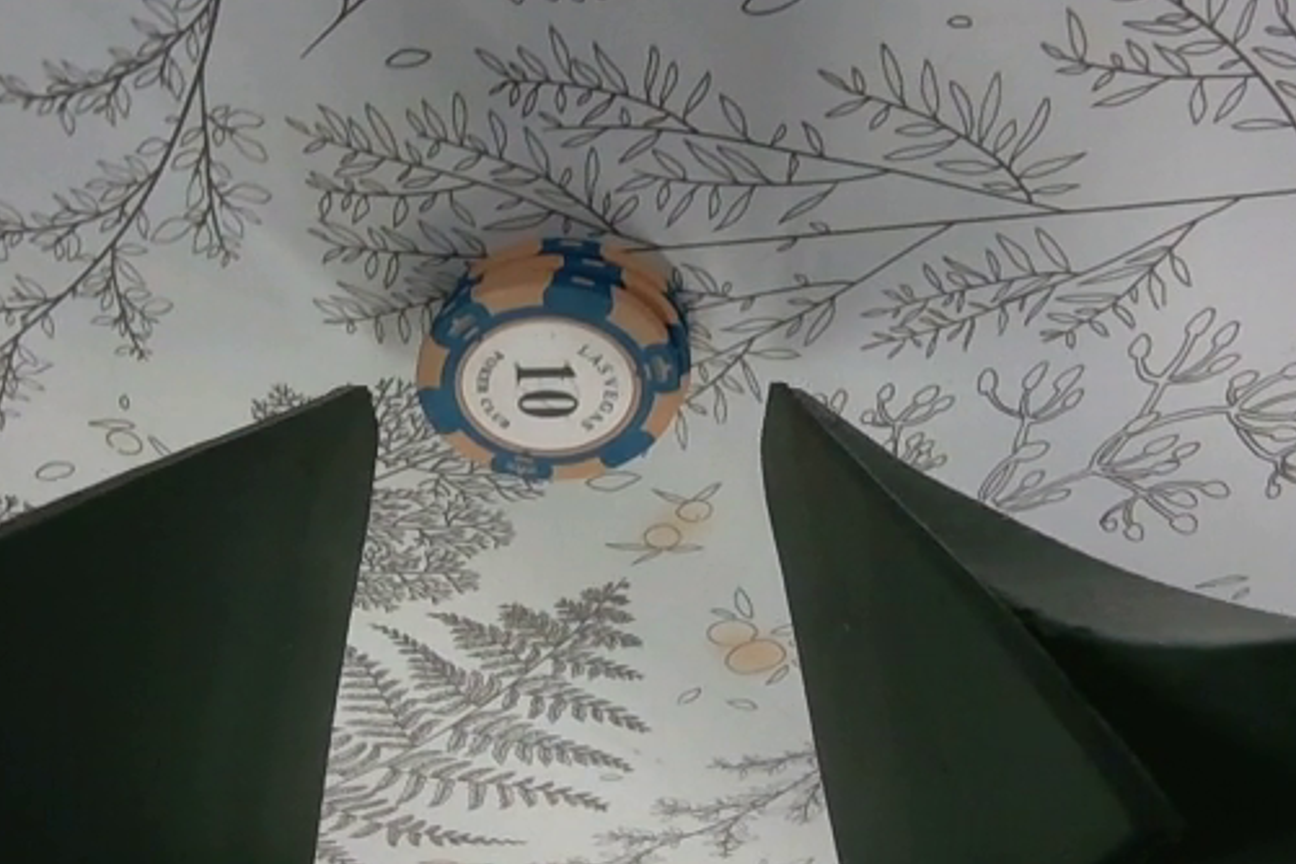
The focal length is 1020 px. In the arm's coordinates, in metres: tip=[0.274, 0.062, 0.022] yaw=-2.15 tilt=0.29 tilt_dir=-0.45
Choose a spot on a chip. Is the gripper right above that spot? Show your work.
Chip: pixel (552, 358)
Where the gripper would land: (567, 392)
Error right in the picture ~ -0.002 m
Error up in the picture ~ 0.007 m
Picture right, in the arm's axes = (cos(yaw), sin(yaw)) = (cos(-2.15), sin(-2.15)) = (-0.547, -0.837)
Picture up, in the arm's axes = (-sin(yaw), cos(yaw)) = (0.837, -0.547)
Move = error right * picture right + error up * picture up = -0.002 * (-0.547, -0.837) + 0.007 * (0.837, -0.547) = (0.007, -0.002) m
Goal = tip + move = (0.274, 0.062) + (0.007, -0.002) = (0.281, 0.060) m
Distance to move = sqrt(0.007**2 + (-0.002)**2) = 0.007 m
Lined up (within 0.02 m)? 0.007 < 0.02, so yes
